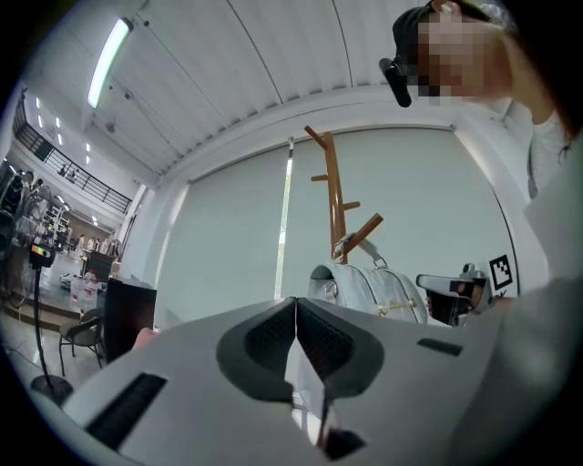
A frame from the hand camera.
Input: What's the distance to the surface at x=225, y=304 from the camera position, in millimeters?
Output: Approximately 824 mm.
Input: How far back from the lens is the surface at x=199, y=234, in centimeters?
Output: Around 121.1 cm.
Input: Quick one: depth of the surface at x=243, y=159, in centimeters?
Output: The surface at x=243, y=159 sits about 145.0 cm away.
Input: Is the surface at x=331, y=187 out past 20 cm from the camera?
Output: Yes.
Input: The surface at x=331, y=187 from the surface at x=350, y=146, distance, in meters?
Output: About 0.999 m apart.
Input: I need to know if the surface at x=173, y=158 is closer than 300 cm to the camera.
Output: Yes.
